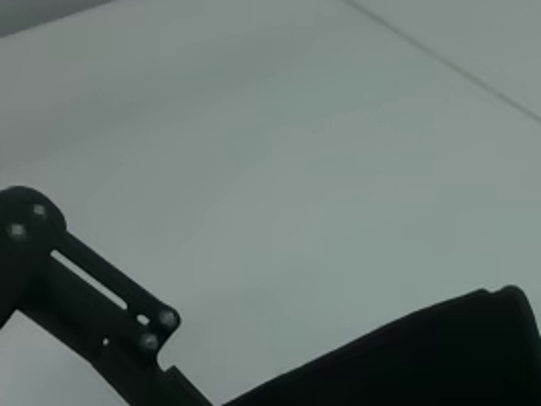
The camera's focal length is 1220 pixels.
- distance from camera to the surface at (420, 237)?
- 50.6 centimeters
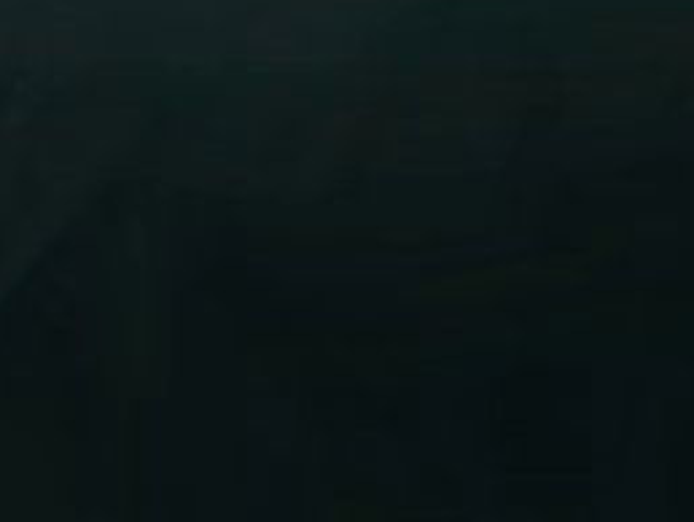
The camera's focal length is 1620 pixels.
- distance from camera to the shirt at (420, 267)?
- 29.4 centimeters
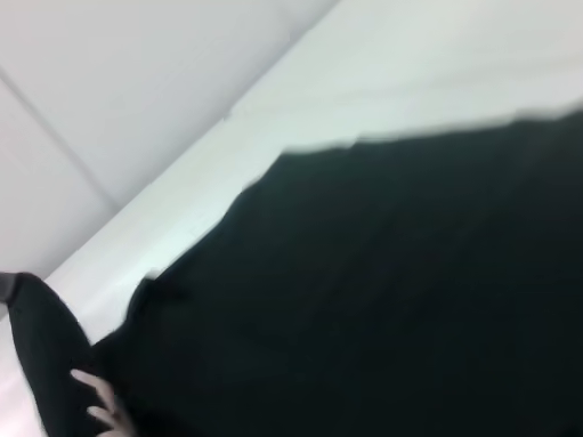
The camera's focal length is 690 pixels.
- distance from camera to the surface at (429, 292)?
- 40.9 centimeters
